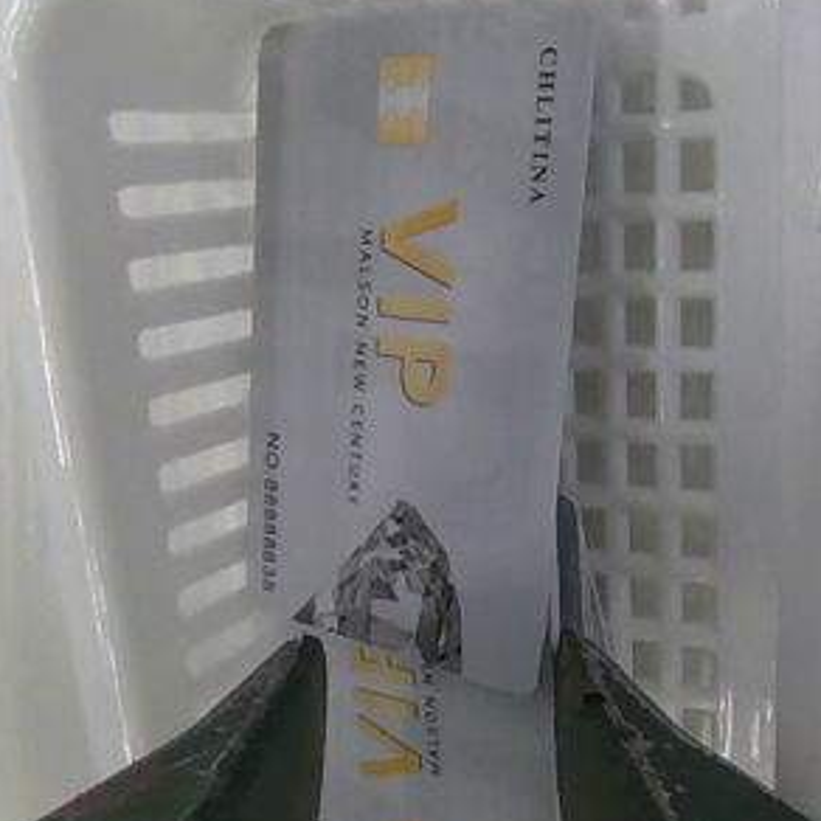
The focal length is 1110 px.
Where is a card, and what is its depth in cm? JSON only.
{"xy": [420, 201], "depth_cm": 13.9}
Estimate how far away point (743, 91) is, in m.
0.131
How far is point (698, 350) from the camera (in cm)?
14.8
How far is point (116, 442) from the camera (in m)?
0.193
